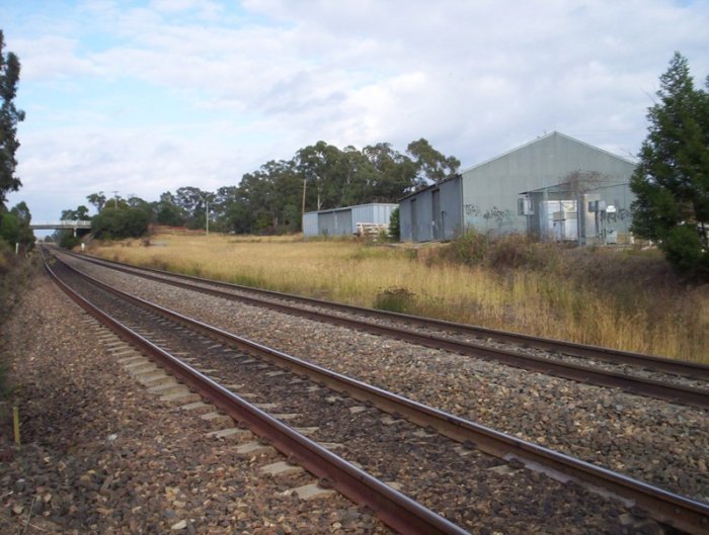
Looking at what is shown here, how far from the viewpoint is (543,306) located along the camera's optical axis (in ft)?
43.3

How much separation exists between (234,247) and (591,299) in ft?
174

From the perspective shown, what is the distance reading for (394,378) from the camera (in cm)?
805

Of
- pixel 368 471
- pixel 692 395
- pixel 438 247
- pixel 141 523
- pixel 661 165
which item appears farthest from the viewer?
pixel 438 247

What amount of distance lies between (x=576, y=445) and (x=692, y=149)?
9733 millimetres

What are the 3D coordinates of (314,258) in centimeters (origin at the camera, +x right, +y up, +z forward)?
(-216, 49, 3269)

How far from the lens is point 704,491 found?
4.51 m

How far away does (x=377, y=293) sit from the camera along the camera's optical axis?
1717 centimetres

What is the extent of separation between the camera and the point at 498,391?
7.18 metres

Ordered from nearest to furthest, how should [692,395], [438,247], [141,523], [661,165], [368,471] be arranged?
1. [141,523]
2. [368,471]
3. [692,395]
4. [661,165]
5. [438,247]

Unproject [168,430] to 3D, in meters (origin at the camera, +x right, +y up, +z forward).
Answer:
(-1.87, -1.64, 6.11)

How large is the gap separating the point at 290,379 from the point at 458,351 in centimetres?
291

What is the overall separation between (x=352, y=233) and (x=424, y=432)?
56.6 metres

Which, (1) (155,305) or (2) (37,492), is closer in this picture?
(2) (37,492)

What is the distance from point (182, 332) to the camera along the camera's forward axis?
40.2 ft

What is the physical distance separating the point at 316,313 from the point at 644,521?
33.6ft

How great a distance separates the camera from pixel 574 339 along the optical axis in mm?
10914

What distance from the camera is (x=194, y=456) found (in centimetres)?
535

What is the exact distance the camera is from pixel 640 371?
8.18 metres

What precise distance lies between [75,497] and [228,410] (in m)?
2.19

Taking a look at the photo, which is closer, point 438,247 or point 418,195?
point 438,247

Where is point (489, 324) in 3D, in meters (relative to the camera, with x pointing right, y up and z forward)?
(2.80, -1.18, 12.58)
